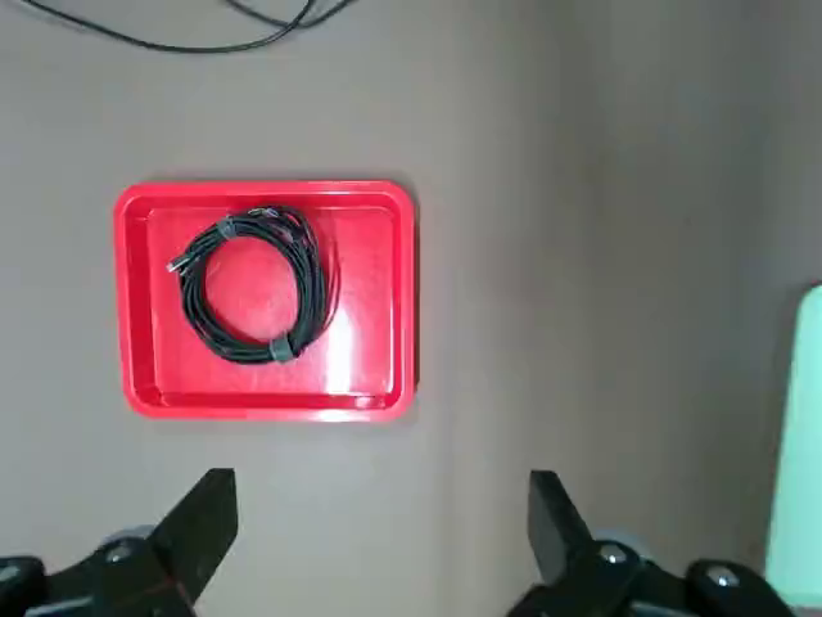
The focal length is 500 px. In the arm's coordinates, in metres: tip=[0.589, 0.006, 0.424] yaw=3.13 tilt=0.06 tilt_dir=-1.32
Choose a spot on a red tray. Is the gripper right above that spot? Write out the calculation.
Red tray: at (352, 373)
Going straight down, the gripper lands at: (418, 334)
Error right in the picture: about -0.078 m
Error up in the picture: about -0.046 m
Picture right, in the arm's axes = (cos(yaw), sin(yaw)) = (cos(3.13), sin(3.13)) = (-1.000, 0.012)
Picture up, in the arm's axes = (-sin(yaw), cos(yaw)) = (-0.012, -1.000)
Move = error right * picture right + error up * picture up = -0.078 * (-1.000, 0.012) + (-0.046) * (-0.012, -1.000) = (0.079, 0.045) m
New position = tip + move = (0.589, 0.006) + (0.079, 0.045) = (0.668, 0.051) m
Length of the move = sqrt(0.079^2 + 0.045^2) = 0.091 m
Lined up (within 0.02 m)? 0.091 >= 0.02, so no
